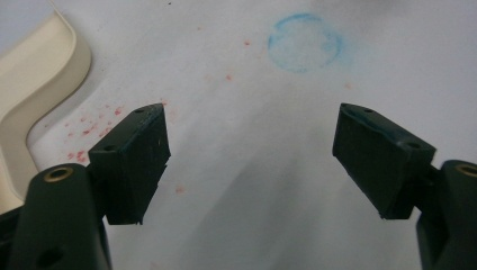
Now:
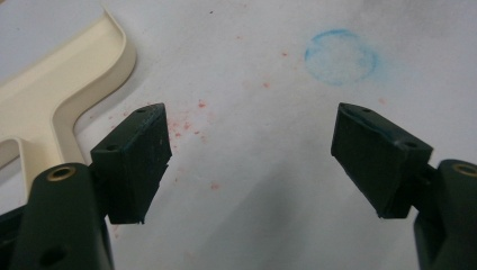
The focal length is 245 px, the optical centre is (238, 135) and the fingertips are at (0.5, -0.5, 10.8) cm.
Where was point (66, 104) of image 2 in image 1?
[15, 112]
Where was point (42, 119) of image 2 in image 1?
out of view
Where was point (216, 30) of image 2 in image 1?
[175, 23]
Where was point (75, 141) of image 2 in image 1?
[29, 154]
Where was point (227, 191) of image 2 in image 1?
[193, 194]
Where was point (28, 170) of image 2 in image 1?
out of view
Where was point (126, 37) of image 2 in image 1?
[76, 35]
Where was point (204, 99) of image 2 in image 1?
[165, 97]
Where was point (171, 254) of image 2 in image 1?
[137, 266]
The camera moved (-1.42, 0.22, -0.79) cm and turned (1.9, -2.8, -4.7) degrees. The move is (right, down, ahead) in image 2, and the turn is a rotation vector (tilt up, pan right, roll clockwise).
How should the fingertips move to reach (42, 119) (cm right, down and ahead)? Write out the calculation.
Match in image 1: out of view, so can't triangulate
Estimated depth ≈ 19.5 cm
Right of the camera ≈ -15.8 cm
Down from the camera ≈ -1.2 cm
Offset = (right, down, depth) - fingertips = (-15.8, -1.2, 19.5) - (0.5, -0.5, 10.8) = (-16.3, -0.7, 8.7) cm
Between the fingers? no
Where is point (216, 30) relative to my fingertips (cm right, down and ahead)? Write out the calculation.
Match in image 1: (175, 23)
Lens distortion: small
Corrected for the turn = (175, 23) rotated by (-1.9, 2.8, 4.7) degrees = (197, 30)
Shift in x = 197 - 216 = -19 px
Pixels from centre = 197 - 238 = -41 px
Depth = (focal length * move right - pixels from centre * move ahead) / shift = (245 * (-1.42) - (-41) * (-0.79)) / (-19) = (-347.9 - 32.39) / (-19) = -380.29 / (-19) = 20.0 cm
Right of the camera = (x - centre x) * depth / focal length = (216 - 238) * 20.0 / 245 = -1.8 cm
Down from the camera = (y - centre y) * depth / focal length = (30 - 135) * 20.0 / 245 = -8.6 cm
Offset = (right, down, depth) - fingertips = (-1.8, -8.6, 20.0) - (0.5, -0.5, 10.8) = (-2.3, -8.1, 9.2) cm
Between the fingers? no
